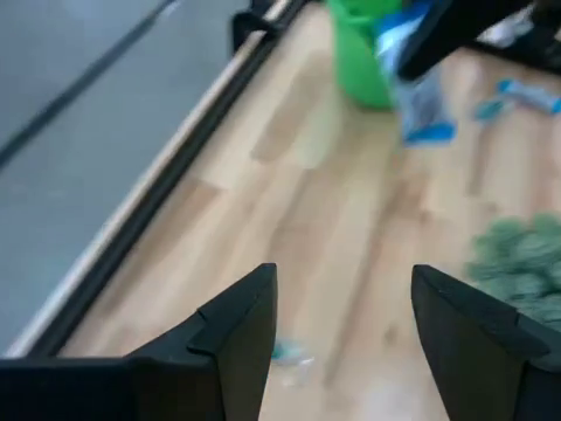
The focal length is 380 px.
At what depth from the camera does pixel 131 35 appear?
6.145 feet

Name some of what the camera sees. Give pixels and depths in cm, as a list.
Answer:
- bar (416, 96): 20.3 cm

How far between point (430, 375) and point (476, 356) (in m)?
0.32

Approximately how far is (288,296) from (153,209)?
0.571 feet

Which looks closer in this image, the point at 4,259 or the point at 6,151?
the point at 4,259

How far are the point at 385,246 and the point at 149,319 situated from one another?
252 millimetres

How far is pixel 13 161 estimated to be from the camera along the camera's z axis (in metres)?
1.50

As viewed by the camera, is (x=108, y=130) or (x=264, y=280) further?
(x=108, y=130)

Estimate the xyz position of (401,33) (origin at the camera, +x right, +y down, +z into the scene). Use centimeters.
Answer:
(6.3, -9.2, 19.3)

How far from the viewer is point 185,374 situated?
0.155 feet

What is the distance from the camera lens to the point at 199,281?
1.276 feet

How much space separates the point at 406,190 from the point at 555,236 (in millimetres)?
184

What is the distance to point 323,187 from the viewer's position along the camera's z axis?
0.45 m

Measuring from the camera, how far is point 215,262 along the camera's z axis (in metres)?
0.40

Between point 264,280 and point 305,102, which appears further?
point 305,102

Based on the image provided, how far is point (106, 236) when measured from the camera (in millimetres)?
401

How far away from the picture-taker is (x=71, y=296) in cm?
36.9

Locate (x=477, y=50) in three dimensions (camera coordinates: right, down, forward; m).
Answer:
(0.312, -0.253, 0.574)
